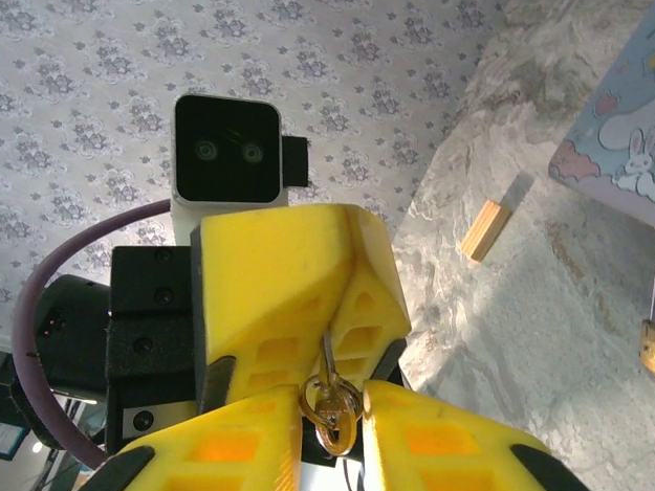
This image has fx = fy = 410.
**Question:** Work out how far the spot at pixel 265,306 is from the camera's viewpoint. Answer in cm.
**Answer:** I'd estimate 8.0 cm.

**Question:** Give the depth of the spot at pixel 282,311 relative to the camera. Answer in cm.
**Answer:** The depth is 8.0 cm.

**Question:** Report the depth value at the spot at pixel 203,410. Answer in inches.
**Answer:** Depth: 3.9 in.

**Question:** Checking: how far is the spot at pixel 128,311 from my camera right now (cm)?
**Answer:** 13.3 cm.

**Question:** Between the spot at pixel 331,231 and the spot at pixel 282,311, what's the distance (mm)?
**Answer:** The distance is about 18 mm.

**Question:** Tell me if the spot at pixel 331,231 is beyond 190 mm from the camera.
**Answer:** no

